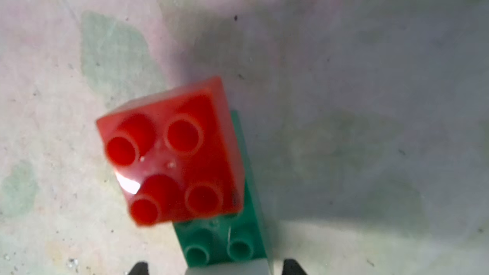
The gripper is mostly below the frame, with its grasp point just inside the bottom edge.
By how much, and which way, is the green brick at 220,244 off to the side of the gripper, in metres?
right: 0.004 m

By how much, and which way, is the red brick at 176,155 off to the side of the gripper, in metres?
left: 0.010 m

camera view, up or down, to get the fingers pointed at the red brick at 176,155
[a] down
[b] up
[b] up

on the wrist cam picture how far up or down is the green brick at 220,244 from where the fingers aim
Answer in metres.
up: 0.006 m

